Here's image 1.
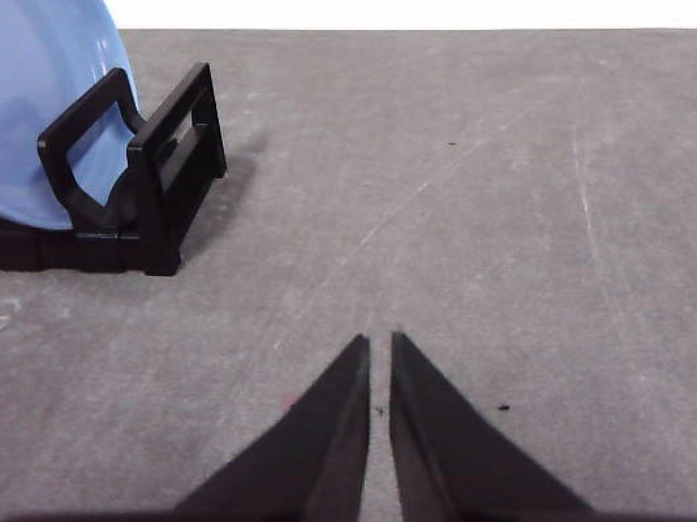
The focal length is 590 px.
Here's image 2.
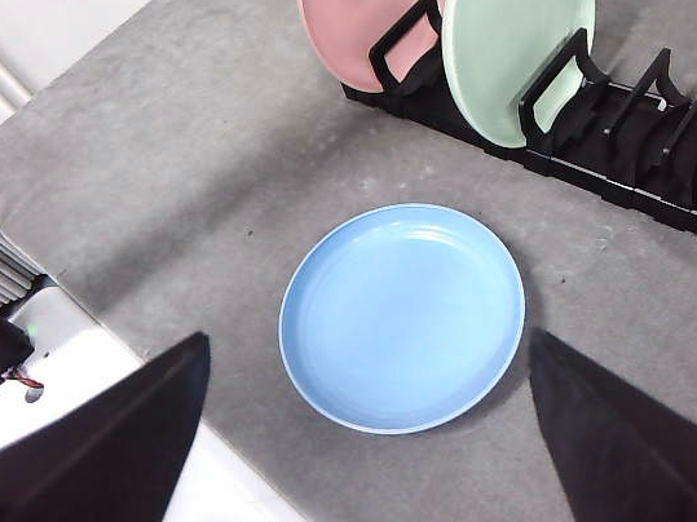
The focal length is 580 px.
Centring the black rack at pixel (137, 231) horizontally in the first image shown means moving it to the right.
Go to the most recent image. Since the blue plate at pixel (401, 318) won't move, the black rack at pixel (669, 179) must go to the left in the image to meet it.
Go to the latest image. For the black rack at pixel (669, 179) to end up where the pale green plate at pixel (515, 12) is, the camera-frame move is 110 millimetres left, 145 millimetres up and 40 millimetres forward.
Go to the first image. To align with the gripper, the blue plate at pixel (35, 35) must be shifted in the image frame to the right.
